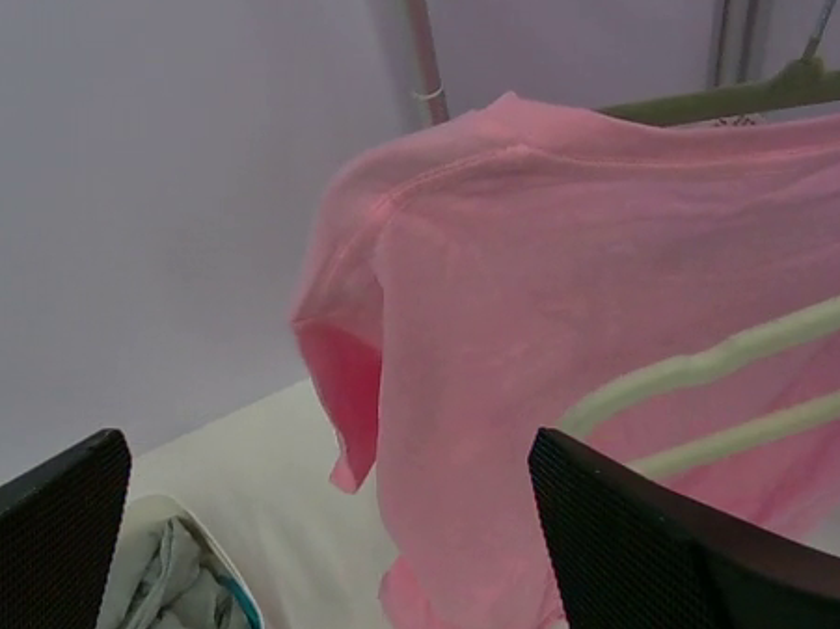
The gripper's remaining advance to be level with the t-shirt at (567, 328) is 13.5 cm.
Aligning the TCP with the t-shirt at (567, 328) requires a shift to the right.
